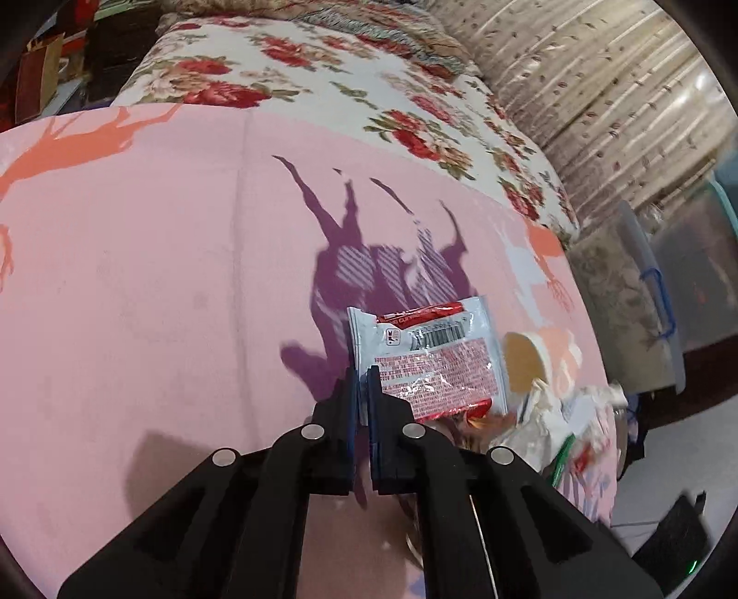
1. is the point at (179,243) closer than 30 cm to the camera
Write 1 for yes and 0 for no.
1
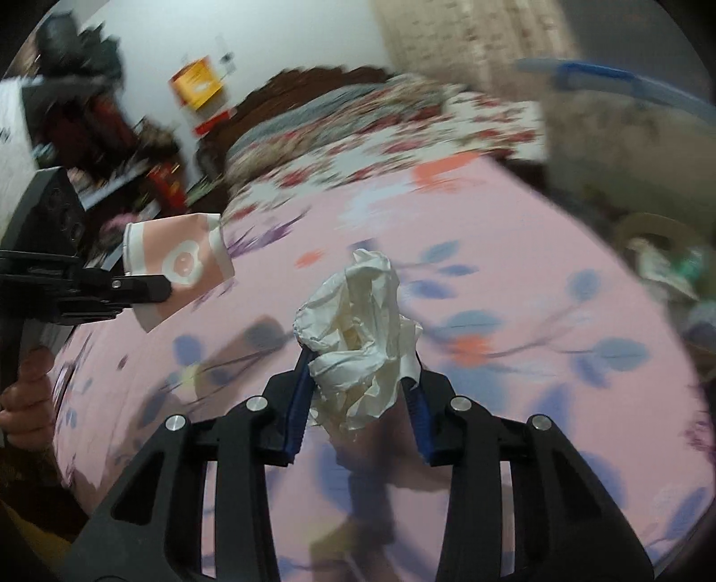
2. is the point at (367,53) closer than 78 cm to the camera
Write 1 for yes and 0 for no.
0
